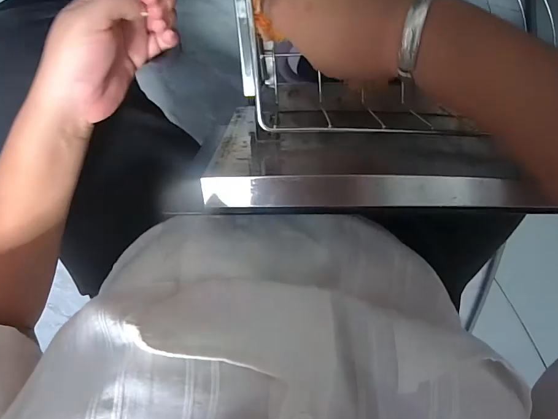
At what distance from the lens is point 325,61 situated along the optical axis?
21.5 centimetres

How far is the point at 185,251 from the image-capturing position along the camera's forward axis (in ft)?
0.792

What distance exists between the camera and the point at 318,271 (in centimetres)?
24.2

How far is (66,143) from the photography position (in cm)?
23.3

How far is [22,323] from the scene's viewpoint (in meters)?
0.255

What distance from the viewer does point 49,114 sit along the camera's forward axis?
210 millimetres

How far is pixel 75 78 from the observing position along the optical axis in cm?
20.6

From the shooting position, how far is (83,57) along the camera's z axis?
200 millimetres

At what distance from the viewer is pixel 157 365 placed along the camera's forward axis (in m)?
0.135
